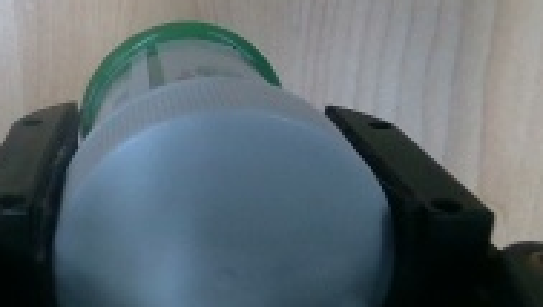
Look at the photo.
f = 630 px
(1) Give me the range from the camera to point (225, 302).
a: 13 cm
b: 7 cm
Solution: b
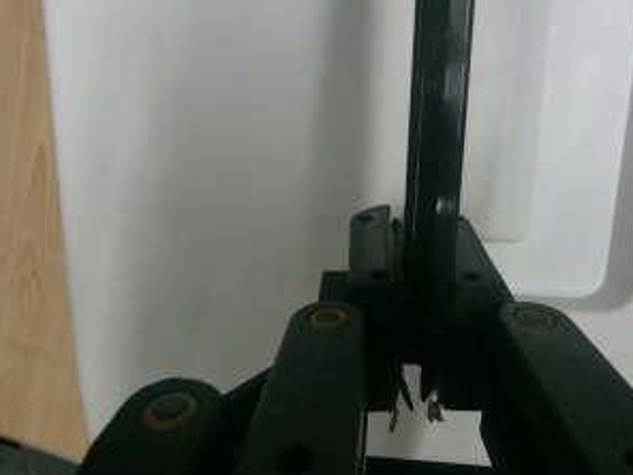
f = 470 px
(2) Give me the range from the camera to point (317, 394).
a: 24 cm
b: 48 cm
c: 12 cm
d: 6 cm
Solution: d
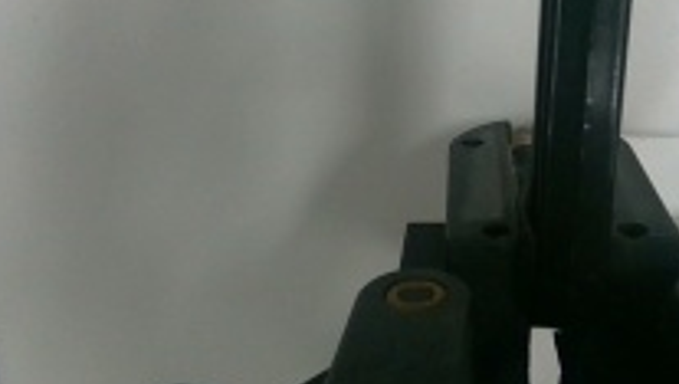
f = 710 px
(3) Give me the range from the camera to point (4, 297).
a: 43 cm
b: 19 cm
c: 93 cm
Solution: b
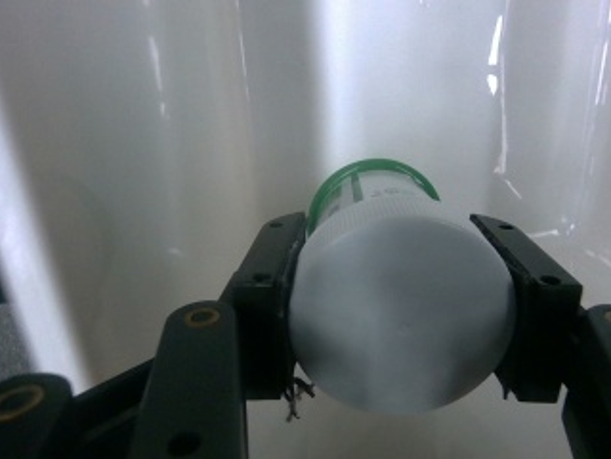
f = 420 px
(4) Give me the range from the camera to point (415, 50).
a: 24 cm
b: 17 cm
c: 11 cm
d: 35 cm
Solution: b
